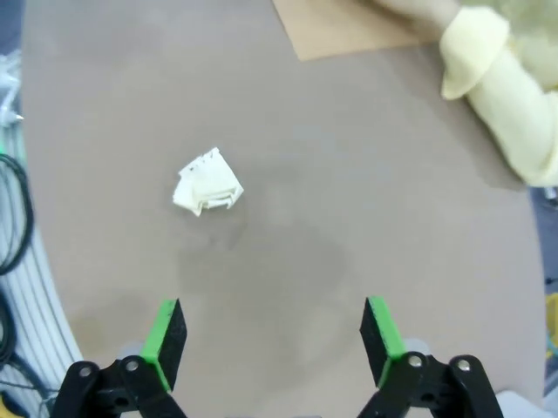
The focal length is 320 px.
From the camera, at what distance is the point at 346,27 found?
0.316 m

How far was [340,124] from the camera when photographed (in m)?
0.312

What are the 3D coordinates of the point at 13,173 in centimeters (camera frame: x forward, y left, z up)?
(39.9, 45.5, 7.5)

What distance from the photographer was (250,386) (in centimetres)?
29.9

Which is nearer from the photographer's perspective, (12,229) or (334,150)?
(334,150)

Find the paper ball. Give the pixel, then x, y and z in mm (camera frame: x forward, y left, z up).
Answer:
(207, 182), at (288, 67, 33)

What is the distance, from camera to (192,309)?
295 millimetres

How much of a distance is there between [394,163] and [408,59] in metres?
0.134

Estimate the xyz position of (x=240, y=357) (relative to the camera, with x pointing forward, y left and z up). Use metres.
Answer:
(0.299, 0.040, -0.142)

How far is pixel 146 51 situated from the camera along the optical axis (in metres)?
0.296

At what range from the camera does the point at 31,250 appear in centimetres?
40.8

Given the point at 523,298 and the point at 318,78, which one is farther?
the point at 523,298

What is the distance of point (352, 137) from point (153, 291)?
10.05 inches

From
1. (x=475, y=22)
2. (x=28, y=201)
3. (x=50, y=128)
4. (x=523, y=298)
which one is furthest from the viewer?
(x=28, y=201)

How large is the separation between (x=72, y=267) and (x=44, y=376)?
330 mm

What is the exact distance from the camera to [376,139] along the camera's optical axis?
315 mm

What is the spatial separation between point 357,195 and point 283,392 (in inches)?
8.70

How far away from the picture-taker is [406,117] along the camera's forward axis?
0.320 m
